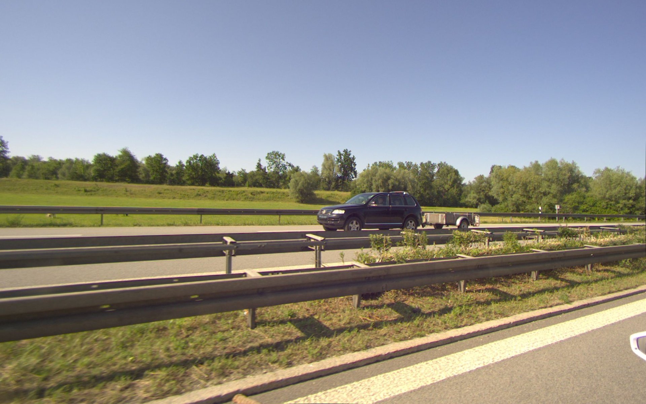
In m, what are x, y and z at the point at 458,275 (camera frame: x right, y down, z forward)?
(1.85, 0.95, 4.60)

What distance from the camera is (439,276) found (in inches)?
173

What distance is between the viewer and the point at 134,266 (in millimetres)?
5734

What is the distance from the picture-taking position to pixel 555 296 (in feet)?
16.7

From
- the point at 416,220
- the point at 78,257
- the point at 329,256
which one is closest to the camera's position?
the point at 78,257

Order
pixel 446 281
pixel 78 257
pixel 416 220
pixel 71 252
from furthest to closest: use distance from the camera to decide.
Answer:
pixel 416 220
pixel 446 281
pixel 78 257
pixel 71 252

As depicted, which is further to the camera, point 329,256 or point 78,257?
point 329,256

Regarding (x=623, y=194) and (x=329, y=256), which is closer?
(x=329, y=256)

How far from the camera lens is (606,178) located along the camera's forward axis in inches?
2972

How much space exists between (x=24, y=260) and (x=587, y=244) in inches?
346

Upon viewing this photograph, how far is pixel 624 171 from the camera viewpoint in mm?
75457

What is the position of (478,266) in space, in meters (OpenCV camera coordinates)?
(2.25, 0.87, 4.85)

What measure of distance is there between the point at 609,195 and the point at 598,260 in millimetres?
88085

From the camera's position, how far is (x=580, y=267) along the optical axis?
6.97 metres

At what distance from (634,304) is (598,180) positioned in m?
91.5

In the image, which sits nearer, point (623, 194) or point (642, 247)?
point (642, 247)

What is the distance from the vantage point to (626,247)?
291 inches

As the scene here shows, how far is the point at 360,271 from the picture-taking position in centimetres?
377

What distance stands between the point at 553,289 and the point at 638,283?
7.92ft

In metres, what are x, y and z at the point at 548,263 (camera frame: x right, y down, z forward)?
(3.89, 0.99, 5.78)

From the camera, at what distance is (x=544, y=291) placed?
530cm

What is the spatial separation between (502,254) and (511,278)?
1.14 metres

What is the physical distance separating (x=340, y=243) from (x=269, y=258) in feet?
6.03
